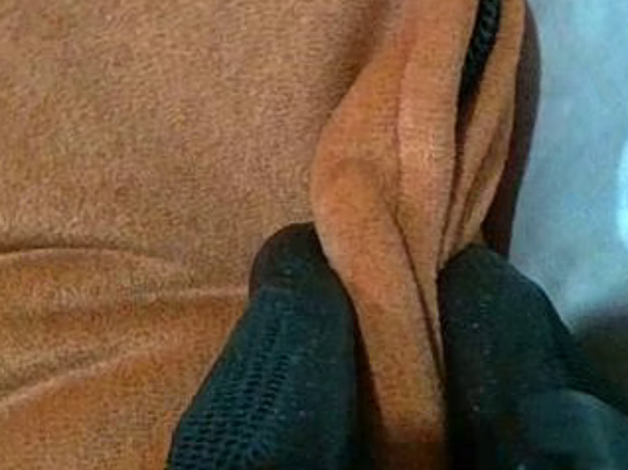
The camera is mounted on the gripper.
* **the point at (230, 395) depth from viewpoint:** 69 mm
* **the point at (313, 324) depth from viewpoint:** 75 mm
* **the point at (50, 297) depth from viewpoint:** 112 mm
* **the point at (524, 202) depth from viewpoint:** 116 mm
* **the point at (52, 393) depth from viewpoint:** 110 mm
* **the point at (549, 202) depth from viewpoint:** 112 mm
